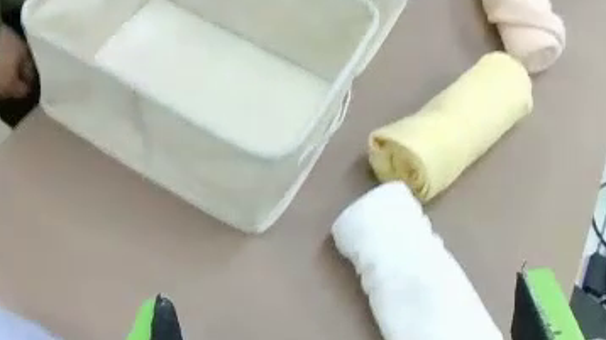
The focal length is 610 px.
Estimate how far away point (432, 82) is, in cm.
73.1
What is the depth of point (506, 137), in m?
0.70
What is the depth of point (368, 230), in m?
0.53
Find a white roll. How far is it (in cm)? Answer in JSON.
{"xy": [420, 295], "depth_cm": 50.0}
